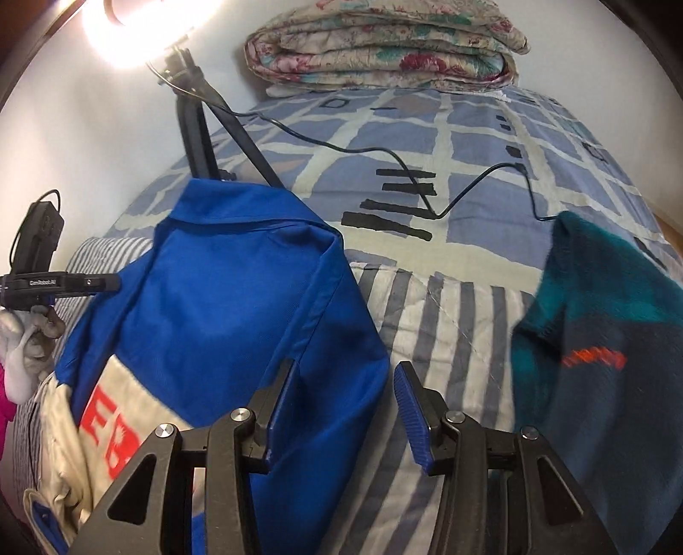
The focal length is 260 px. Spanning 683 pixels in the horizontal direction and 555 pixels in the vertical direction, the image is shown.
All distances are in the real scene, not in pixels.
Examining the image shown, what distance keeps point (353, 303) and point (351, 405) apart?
0.175 ft

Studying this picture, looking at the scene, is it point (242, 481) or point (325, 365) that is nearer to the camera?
point (242, 481)

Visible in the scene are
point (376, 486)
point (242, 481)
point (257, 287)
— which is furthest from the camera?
point (257, 287)

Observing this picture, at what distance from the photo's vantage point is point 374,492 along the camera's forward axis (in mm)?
102

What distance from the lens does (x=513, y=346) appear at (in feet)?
0.40

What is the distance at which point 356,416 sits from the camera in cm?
11.0

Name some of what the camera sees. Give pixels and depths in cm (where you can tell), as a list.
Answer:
- tripod [200,141]: 18.2 cm
- ring light [141,25]
- dark teal garment [605,341]

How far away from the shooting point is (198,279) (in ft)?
0.60

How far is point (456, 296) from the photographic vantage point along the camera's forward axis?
0.15 m

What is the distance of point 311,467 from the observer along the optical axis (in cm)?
9.5

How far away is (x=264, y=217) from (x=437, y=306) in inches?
5.48

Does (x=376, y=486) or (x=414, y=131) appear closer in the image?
(x=376, y=486)

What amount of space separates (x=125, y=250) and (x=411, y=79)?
70.8cm

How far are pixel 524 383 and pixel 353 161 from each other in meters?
0.29

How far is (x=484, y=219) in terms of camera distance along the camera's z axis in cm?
19.9

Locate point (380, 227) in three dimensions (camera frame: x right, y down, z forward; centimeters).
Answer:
(3.1, -5.6, 20.9)

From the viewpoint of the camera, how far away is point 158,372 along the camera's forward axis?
0.15m

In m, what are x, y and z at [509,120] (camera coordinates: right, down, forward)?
(0.322, -0.339, 0.343)
